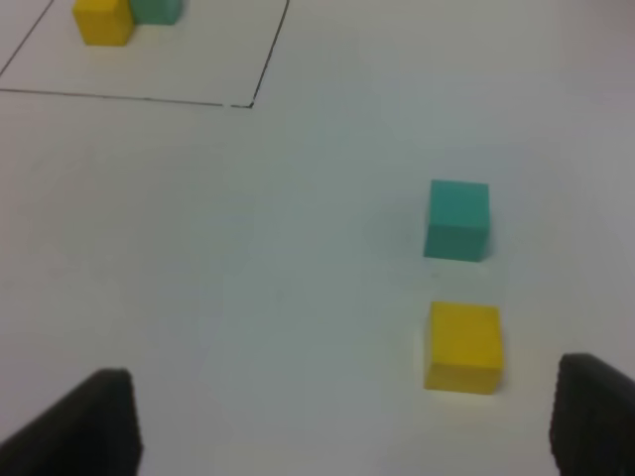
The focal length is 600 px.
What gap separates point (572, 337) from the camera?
0.39m

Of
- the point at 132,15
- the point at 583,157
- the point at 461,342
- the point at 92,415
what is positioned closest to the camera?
the point at 92,415

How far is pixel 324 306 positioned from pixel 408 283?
2.37 inches

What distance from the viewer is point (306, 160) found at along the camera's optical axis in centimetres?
49.3

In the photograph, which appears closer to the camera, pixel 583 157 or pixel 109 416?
pixel 109 416

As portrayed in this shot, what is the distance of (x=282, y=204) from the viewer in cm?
46.4

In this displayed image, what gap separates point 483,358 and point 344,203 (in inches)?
6.67

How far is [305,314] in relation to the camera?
0.40m

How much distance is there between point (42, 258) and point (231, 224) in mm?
136

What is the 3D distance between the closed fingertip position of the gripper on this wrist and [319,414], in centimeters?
25.1

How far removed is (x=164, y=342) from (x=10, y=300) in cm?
11.5

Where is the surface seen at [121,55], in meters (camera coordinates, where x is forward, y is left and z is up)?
(0.588, 0.191, 0.177)

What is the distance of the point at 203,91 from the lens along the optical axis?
1.806ft

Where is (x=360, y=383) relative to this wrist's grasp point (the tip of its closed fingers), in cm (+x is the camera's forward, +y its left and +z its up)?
(25.1, -2.3, -5.9)

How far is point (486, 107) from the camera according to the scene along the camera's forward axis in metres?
0.53

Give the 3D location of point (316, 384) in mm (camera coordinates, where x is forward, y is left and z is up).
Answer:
(371, 2, -89)

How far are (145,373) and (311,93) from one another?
0.29 metres

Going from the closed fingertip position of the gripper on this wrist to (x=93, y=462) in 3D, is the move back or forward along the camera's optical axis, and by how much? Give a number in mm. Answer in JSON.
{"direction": "back", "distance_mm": 22}

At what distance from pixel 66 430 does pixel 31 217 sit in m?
0.41

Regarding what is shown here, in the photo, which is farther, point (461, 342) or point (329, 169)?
point (329, 169)

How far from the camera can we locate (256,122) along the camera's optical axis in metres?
0.52

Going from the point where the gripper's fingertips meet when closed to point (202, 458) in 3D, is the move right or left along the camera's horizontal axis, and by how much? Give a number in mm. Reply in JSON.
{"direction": "left", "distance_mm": 69}

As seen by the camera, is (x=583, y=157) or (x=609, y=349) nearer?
(x=609, y=349)

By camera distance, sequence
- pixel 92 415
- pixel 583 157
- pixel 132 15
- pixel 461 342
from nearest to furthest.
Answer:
pixel 92 415 < pixel 461 342 < pixel 583 157 < pixel 132 15

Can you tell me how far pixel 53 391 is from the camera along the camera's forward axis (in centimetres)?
37.3

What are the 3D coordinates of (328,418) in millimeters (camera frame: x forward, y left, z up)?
(357, -5, -106)

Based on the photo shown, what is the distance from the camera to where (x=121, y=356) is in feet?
1.27
